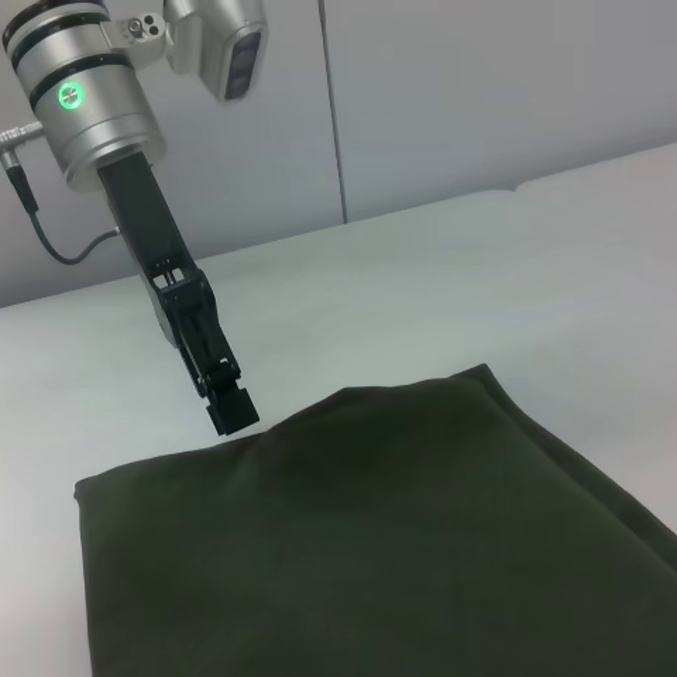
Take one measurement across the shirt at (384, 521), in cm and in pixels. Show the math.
True size ≈ 26.8 cm
Opposite edges: (81, 521), (659, 521)
Apparent size = 659 - 81 = 578 px
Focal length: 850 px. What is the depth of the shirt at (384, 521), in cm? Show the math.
Depth = focal length · true size / apparent size = 850 · 26.8 / 578 = 39.4 cm
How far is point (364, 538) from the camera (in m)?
0.38
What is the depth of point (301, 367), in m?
0.56
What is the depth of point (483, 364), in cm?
50.3
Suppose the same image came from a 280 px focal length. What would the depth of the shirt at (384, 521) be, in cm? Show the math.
Depth = focal length · true size / apparent size = 280 · 26.8 / 578 = 13.0 cm
